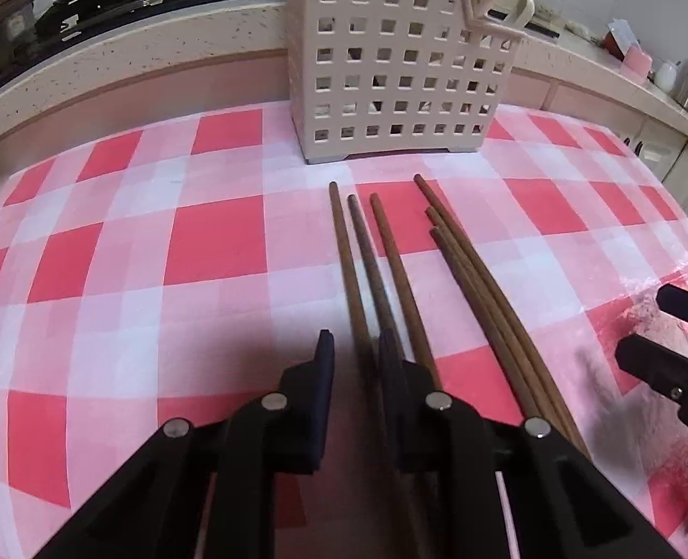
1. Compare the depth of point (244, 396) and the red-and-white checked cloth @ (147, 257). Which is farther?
the red-and-white checked cloth @ (147, 257)
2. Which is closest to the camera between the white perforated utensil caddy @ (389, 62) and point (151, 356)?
point (151, 356)
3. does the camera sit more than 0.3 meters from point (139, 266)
nope
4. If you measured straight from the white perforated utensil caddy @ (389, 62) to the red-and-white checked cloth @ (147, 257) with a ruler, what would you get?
about 0.176 meters
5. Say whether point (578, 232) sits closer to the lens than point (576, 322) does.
nope
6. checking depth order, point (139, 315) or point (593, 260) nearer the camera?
point (139, 315)
